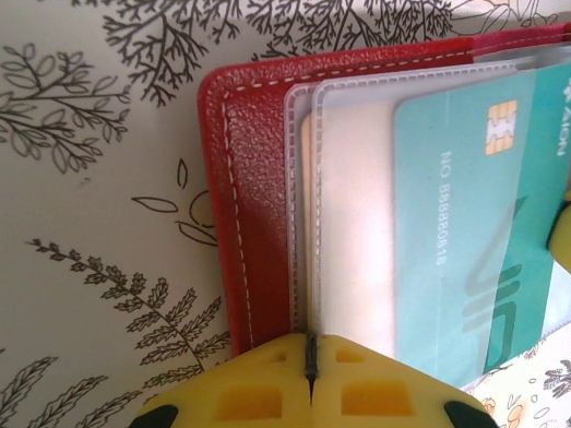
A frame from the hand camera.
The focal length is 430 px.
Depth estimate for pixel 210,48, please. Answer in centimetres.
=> About 7.0 centimetres
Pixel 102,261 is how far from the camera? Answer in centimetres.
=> About 7.3 centimetres
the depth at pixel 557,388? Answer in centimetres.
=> About 18.0 centimetres
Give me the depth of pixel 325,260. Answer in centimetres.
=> About 8.1 centimetres
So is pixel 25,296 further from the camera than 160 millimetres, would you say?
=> Nope
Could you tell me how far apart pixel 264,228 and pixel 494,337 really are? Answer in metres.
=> About 0.082 metres
